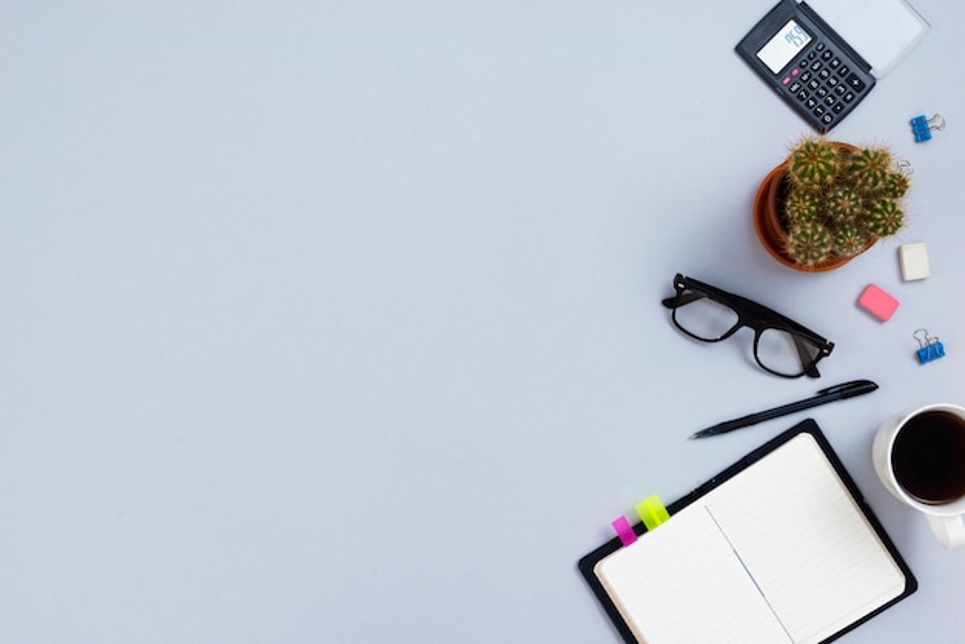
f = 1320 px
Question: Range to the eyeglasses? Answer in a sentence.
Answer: The estimated depth of the eyeglasses from the camera is 100.9 cm.

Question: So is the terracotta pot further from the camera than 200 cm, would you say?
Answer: No

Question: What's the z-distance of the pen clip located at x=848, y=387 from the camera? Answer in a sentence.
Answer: The range from the camera to the pen clip located at x=848, y=387 is 101.8 cm.

